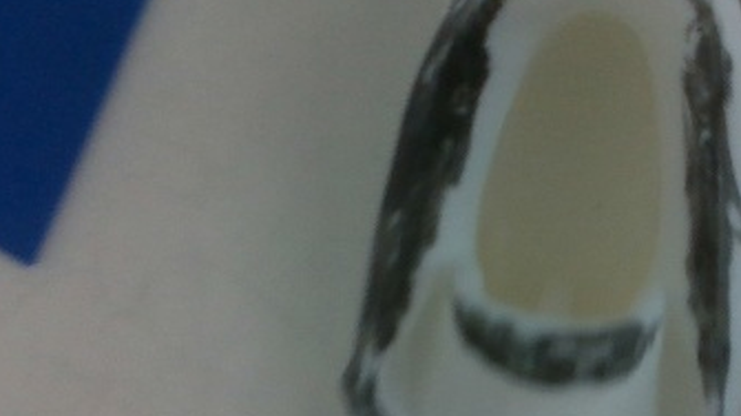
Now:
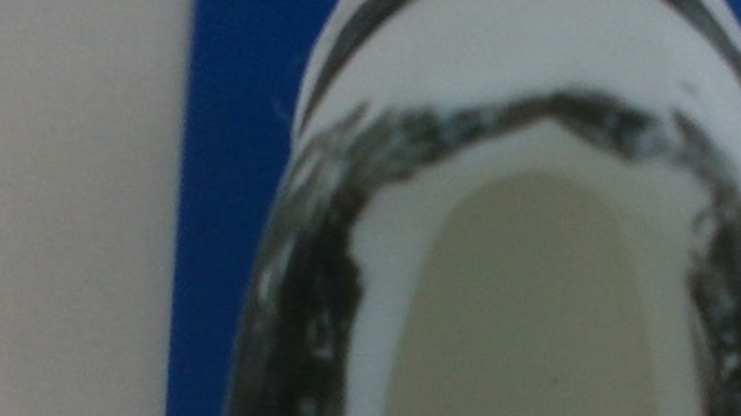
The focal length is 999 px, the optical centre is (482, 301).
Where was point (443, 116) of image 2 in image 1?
moved
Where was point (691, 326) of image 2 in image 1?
moved
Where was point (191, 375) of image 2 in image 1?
out of view
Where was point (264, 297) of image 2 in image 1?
on the gripper
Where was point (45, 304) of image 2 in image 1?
out of view
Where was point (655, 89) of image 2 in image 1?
moved
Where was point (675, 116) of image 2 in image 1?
moved
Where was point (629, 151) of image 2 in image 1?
moved
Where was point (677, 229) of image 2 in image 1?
moved
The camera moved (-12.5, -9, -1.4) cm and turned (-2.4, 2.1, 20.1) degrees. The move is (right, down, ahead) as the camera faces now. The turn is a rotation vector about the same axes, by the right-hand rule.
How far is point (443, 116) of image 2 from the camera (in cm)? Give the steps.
Same point in image 1: it moved, so can't triangulate
Estimated depth ~ 7.8 cm
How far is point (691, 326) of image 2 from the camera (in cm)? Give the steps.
Same point in image 1: it moved, so can't triangulate
Estimated depth ~ 8.6 cm
